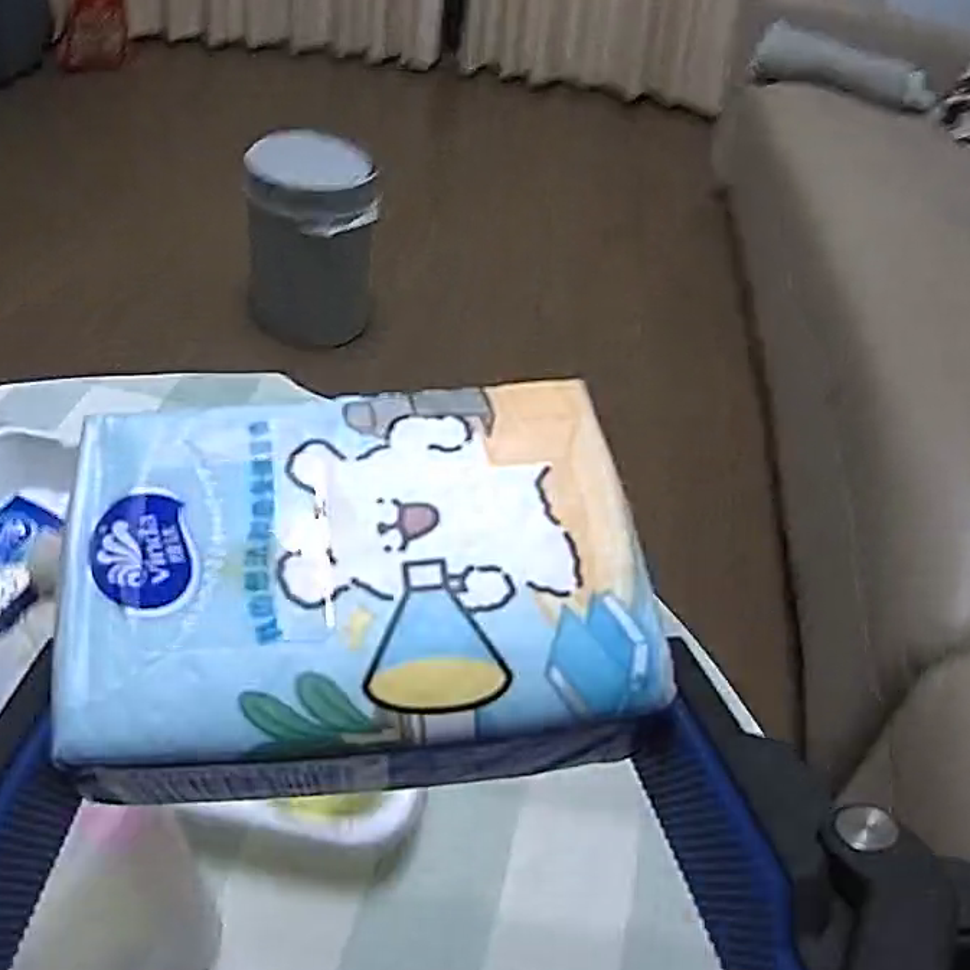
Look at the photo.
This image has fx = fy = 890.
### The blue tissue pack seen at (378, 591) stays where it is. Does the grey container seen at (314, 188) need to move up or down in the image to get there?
down

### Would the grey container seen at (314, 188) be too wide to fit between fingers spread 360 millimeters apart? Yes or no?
no

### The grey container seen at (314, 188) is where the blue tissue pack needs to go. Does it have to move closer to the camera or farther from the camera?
farther

